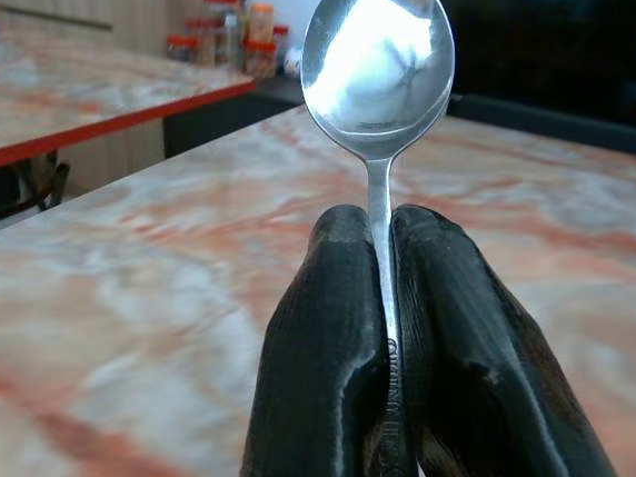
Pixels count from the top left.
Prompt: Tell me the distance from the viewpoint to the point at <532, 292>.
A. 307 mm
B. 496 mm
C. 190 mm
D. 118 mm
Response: A. 307 mm

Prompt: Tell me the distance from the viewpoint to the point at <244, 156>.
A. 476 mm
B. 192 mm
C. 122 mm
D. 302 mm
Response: A. 476 mm

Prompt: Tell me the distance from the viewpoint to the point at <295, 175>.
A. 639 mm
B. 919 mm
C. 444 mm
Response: C. 444 mm

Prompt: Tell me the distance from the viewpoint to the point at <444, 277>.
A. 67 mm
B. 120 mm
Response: A. 67 mm

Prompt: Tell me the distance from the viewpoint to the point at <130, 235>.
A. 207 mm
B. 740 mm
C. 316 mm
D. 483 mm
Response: C. 316 mm

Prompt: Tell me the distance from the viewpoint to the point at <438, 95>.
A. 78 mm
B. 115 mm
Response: B. 115 mm

